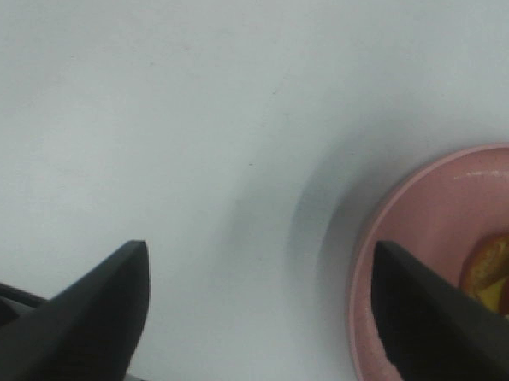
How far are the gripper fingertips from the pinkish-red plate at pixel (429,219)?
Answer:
Around 18.3 centimeters, I'd say.
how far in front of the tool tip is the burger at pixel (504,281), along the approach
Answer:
9.2 centimeters more.
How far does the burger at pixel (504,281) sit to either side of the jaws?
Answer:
Estimate: 13.3 centimeters to the right.
